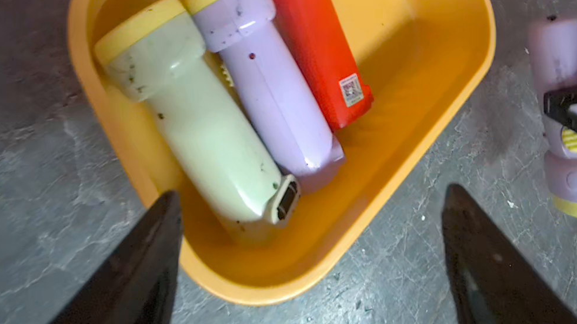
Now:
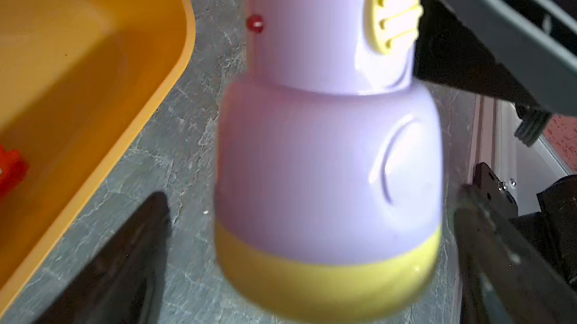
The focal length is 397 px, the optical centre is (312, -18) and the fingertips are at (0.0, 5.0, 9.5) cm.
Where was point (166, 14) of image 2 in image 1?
[461, 17]
